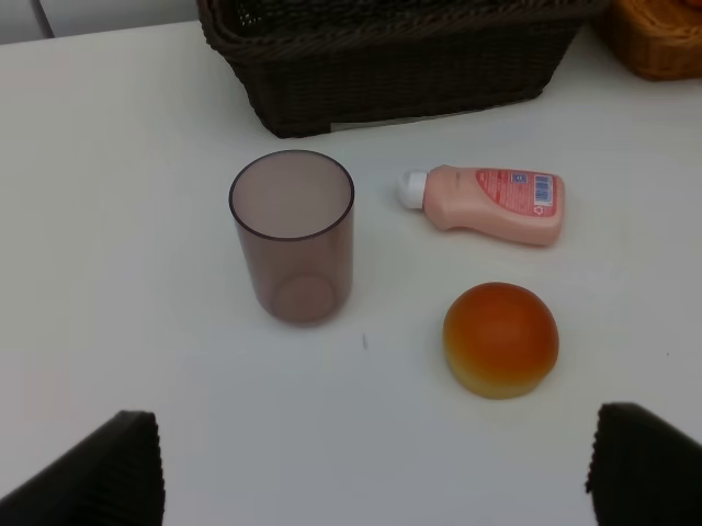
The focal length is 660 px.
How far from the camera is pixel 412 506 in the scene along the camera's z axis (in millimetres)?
361

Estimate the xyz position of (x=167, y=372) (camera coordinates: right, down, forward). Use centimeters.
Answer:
(-11.6, 6.4, 40.9)

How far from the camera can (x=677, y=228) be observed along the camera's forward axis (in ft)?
1.57

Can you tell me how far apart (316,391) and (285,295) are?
62 mm

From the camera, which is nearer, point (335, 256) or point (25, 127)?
point (335, 256)

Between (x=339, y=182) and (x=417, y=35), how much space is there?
143 millimetres

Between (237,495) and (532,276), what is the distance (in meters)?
0.24

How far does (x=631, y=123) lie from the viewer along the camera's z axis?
1.781ft

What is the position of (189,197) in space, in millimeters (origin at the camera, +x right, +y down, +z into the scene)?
(-124, -52, 494)

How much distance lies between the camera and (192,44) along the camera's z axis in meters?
0.60

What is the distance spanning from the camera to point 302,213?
15.40 inches

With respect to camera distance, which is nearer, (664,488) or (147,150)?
(664,488)

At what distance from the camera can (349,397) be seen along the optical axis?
40.0cm

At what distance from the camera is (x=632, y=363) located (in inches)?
16.27

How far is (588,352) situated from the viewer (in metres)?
0.42

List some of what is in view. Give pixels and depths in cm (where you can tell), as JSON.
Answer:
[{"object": "pink bottle", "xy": [494, 204], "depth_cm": 45.0}, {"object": "cup", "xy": [293, 235]}, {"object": "peach-like fruit", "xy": [501, 339], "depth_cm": 37.5}, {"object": "dark basket", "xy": [395, 66], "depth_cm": 48.2}]

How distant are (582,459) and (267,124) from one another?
0.33 m

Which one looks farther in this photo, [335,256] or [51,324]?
[51,324]
